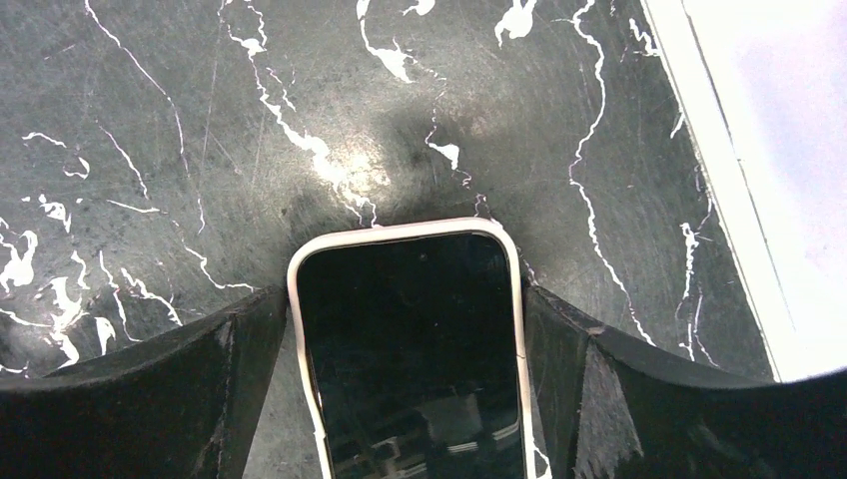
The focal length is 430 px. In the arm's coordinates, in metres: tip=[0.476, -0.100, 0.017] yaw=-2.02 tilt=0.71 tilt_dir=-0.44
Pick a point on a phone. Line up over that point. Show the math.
Phone: at (404, 291)
Where the gripper would land: (401, 295)
Offset right in the picture ≈ 0.001 m
Offset up in the picture ≈ 0.002 m
Picture right, in the arm's axes = (cos(yaw), sin(yaw)) = (cos(-2.02), sin(-2.02)) = (-0.434, -0.901)
Picture up, in the arm's axes = (-sin(yaw), cos(yaw)) = (0.901, -0.434)
Move = offset right · picture right + offset up · picture up = 0.001 · (-0.434, -0.901) + 0.002 · (0.901, -0.434) = (0.001, -0.002) m
Goal = tip + move = (0.476, -0.100) + (0.001, -0.002) = (0.477, -0.102) m
Distance to move = √(0.001² + (-0.002)²) = 0.002 m
Lined up before moving (within 0.02 m)? 0.002 < 0.02, so yes
